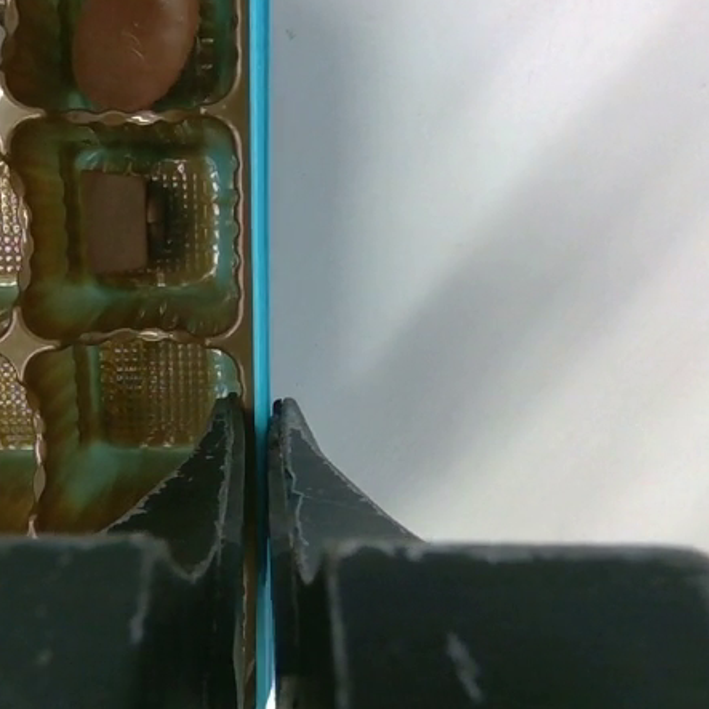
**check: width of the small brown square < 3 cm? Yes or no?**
yes

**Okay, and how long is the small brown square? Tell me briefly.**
Roughly 2.4 cm at its longest.

